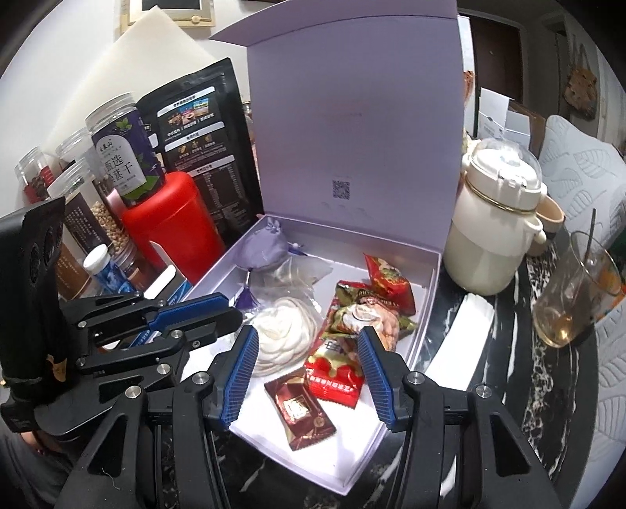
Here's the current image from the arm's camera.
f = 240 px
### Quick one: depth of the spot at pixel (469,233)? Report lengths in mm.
Approximately 184 millimeters

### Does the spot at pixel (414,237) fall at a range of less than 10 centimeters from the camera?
No

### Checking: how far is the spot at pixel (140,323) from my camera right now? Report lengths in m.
Approximately 0.128 meters

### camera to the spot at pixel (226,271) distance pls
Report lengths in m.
Approximately 0.268 meters

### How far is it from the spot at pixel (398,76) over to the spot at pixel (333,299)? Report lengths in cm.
Approximately 22.0 centimeters

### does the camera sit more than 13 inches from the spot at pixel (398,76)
No

